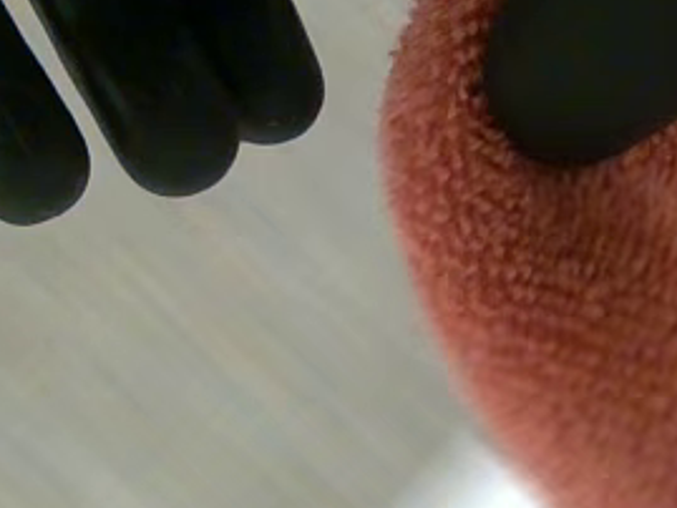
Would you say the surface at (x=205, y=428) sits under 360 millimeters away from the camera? No.
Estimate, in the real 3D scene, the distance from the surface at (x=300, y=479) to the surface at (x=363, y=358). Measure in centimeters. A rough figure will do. About 8 centimeters.
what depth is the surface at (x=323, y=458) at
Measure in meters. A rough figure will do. About 0.60 meters.
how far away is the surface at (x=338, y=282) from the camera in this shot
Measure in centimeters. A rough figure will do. About 59 centimeters.
